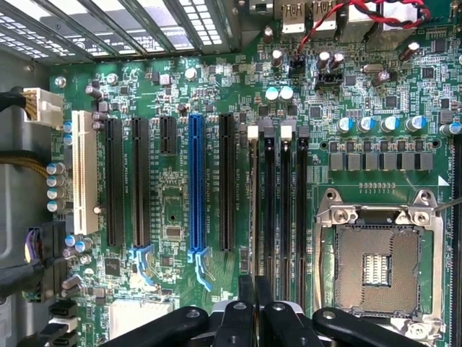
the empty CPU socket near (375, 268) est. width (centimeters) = 5.0
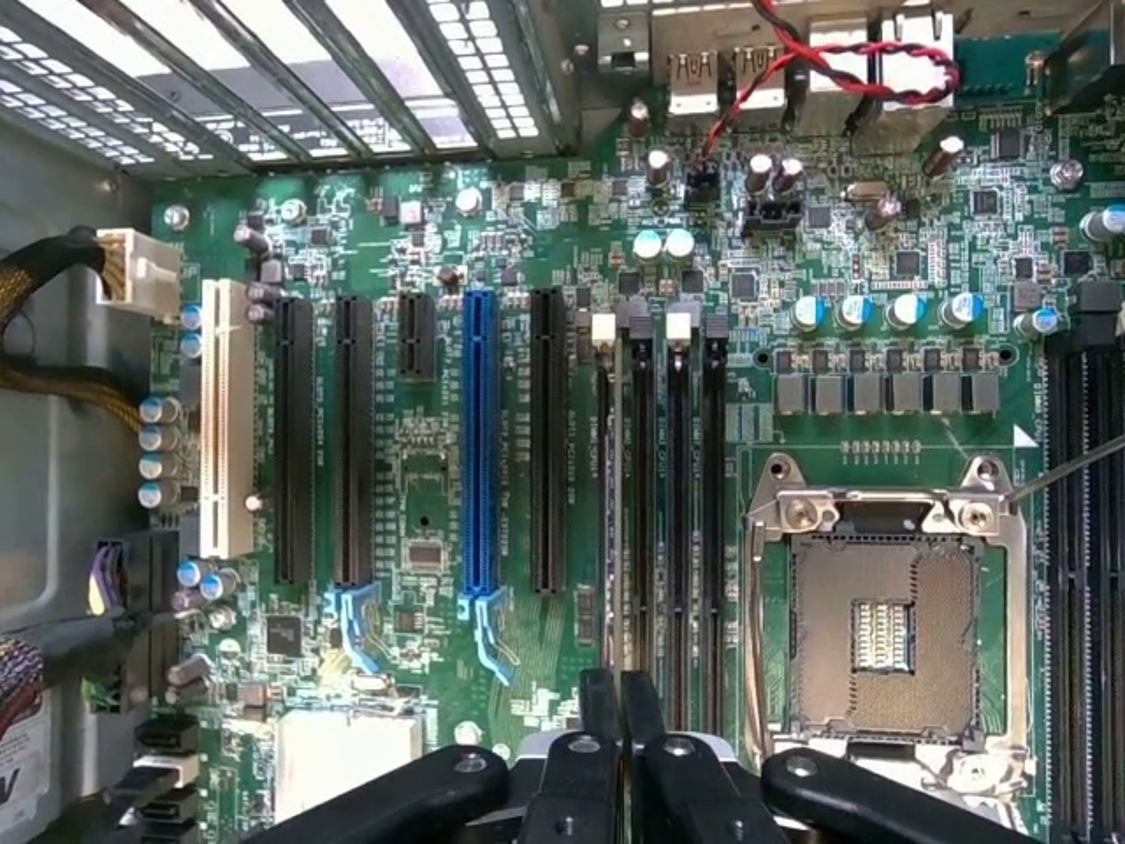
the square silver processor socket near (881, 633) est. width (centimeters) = 4.9
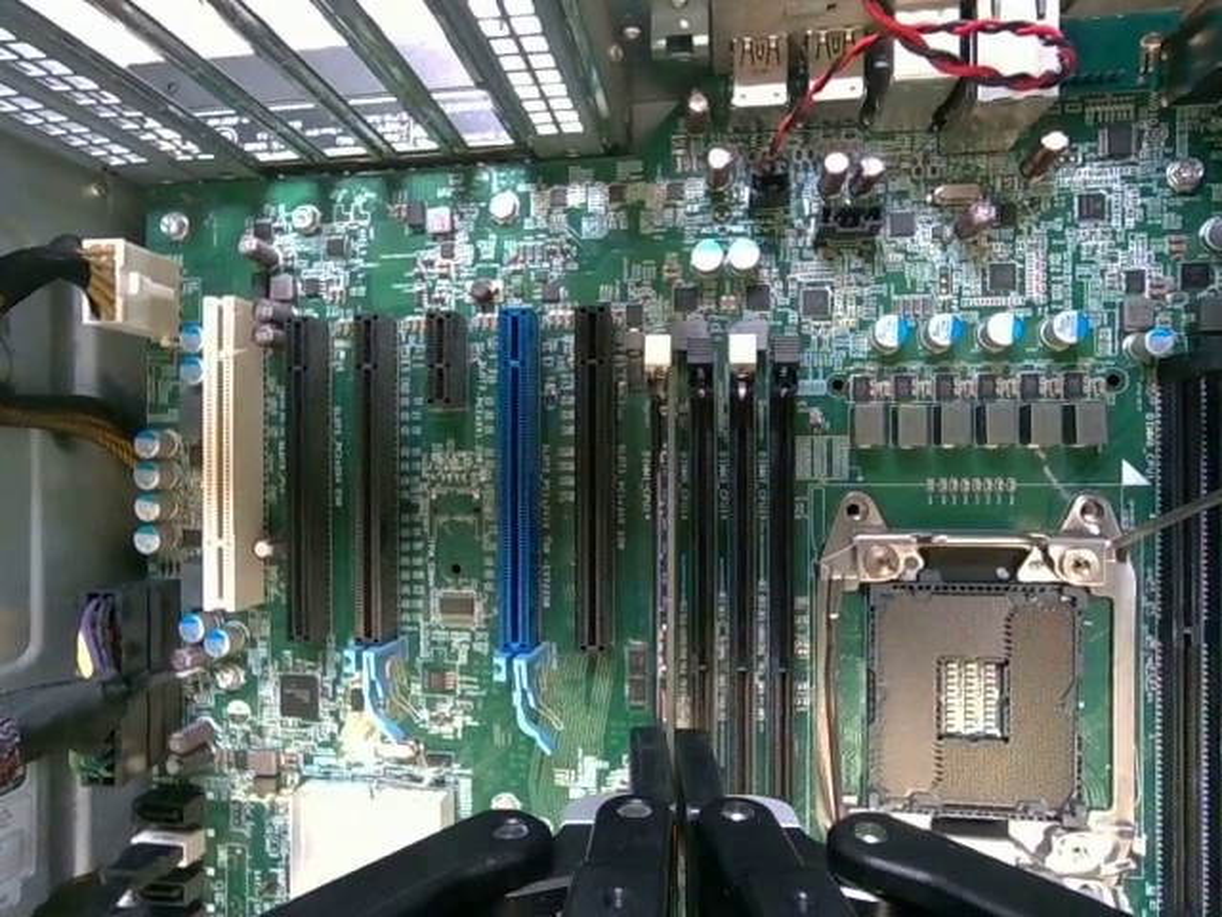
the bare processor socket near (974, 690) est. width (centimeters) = 5.0
